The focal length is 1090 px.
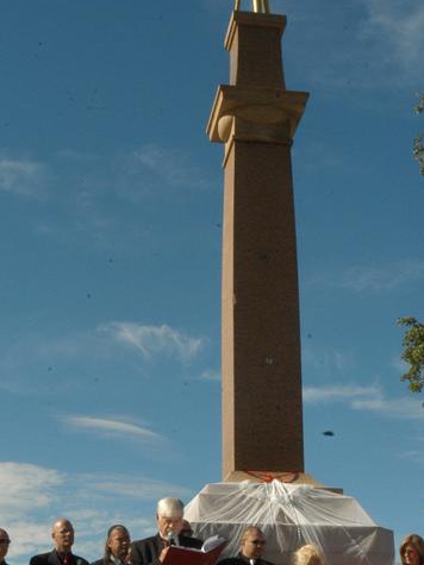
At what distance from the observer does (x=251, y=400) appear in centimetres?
1184

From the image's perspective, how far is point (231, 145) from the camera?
13188mm

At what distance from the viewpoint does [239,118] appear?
13.2m

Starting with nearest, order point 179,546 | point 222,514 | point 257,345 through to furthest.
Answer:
point 179,546 → point 222,514 → point 257,345

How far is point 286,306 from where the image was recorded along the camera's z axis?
488 inches

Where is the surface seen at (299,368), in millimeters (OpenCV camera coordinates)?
(981, 960, 12148)

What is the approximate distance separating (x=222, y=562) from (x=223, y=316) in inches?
169

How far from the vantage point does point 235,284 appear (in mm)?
12353

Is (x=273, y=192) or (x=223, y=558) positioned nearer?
(x=223, y=558)

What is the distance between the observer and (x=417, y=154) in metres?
25.2

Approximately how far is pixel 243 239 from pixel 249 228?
0.16m

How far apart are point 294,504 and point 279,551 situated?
2.06ft

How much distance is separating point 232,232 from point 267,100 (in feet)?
5.74

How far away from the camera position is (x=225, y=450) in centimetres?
1198

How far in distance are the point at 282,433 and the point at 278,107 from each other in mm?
4000

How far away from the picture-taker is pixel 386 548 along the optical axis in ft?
33.9

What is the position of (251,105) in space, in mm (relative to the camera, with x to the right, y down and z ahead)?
(478, -2105, 13157)

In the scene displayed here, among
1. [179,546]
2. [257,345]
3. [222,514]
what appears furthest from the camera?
[257,345]

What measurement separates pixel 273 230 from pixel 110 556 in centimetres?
455

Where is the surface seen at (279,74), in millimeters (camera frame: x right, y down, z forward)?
(835, -2567, 13679)

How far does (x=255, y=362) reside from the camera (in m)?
12.1

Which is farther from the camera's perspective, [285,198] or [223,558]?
[285,198]
